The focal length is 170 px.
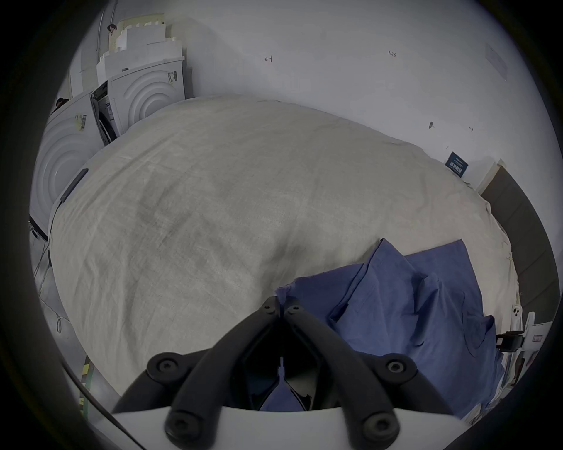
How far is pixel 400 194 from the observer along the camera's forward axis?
0.32 m

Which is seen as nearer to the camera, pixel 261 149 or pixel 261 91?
pixel 261 149

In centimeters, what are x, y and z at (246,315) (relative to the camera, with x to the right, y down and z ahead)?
(-3.9, 9.7, 16.0)

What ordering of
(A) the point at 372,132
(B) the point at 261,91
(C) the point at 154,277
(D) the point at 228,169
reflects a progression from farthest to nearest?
(B) the point at 261,91 > (A) the point at 372,132 > (D) the point at 228,169 > (C) the point at 154,277

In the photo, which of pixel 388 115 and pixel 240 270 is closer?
pixel 240 270

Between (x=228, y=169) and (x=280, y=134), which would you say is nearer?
(x=228, y=169)

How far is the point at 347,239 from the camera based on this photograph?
23.2 centimetres

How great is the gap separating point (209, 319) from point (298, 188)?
0.786ft

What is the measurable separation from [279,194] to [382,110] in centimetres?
87.9

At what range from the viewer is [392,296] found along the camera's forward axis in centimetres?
18.0

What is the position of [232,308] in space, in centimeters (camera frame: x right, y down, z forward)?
(-5.4, 9.1, 16.3)

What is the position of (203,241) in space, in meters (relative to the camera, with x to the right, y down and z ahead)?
(-0.105, 0.022, 0.207)

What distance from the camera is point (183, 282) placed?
0.561 ft

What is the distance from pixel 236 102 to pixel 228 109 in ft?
0.55

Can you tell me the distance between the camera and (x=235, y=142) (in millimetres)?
372

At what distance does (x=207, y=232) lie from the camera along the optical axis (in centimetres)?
21.6

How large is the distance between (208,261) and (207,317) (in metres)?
0.07

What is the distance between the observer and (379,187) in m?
0.33

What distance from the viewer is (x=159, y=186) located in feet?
0.86

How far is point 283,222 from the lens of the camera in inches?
9.38

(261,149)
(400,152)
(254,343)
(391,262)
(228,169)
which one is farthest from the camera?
(400,152)

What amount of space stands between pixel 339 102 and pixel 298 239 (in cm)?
90.4

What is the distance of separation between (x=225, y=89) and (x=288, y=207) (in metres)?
1.14
